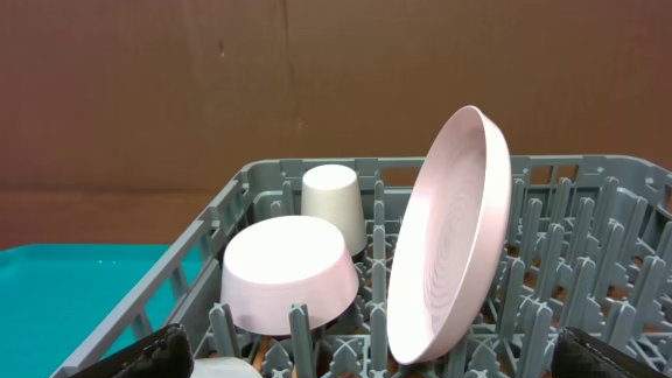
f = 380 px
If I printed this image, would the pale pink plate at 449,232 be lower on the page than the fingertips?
no
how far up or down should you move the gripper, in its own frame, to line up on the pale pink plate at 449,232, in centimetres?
6.9 cm down
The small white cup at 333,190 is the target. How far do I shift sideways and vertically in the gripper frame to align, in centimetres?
3.8 cm left; 6.9 cm down
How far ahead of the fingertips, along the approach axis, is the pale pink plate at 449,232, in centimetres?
18.9 cm
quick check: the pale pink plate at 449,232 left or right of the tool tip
right
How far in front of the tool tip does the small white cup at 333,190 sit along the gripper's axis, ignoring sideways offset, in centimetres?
27.4 cm
